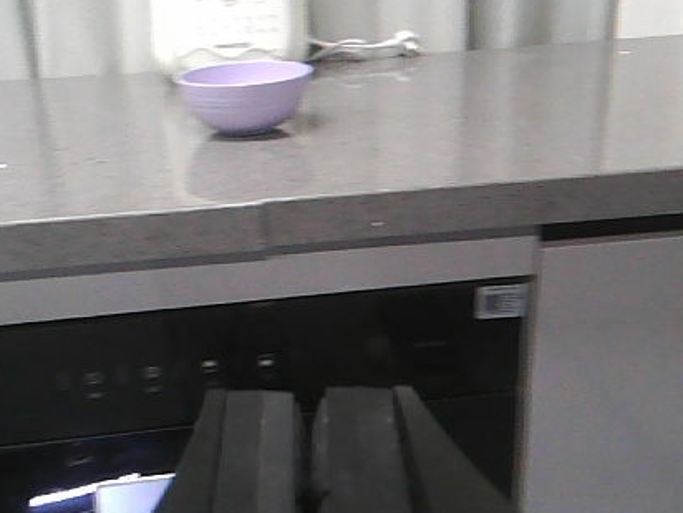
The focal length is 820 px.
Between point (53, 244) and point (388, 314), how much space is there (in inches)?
10.72

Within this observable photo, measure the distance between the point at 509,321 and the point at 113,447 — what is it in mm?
353

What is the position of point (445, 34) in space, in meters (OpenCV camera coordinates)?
(0.154, -0.333, 1.230)

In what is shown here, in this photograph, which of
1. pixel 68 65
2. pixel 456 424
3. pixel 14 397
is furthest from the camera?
pixel 68 65

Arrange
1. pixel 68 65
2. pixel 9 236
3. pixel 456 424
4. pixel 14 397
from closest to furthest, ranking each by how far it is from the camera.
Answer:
pixel 9 236, pixel 14 397, pixel 456 424, pixel 68 65

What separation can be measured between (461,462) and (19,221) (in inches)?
22.38

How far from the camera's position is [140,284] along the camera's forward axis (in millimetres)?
646

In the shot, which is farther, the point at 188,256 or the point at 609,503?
the point at 609,503

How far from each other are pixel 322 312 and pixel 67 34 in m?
0.714

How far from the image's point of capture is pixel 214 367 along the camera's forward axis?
0.687 meters

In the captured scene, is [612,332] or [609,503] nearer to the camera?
[612,332]

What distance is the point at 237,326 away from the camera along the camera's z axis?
67.6 centimetres

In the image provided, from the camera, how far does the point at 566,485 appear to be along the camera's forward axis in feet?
2.536

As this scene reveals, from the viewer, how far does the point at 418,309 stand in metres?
0.689

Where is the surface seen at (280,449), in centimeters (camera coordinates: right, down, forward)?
(-0.7, 2.3, 10.0)

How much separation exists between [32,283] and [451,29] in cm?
80.3

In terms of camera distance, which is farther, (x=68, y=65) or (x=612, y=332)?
(x=68, y=65)

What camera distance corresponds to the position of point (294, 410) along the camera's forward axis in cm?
11.0

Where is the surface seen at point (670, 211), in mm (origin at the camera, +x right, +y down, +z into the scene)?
(265, -37, 679)

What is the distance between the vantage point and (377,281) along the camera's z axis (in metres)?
0.674

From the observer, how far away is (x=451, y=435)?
0.739 meters

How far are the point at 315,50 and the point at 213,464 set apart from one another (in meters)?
1.164

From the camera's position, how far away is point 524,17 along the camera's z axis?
4.107 feet
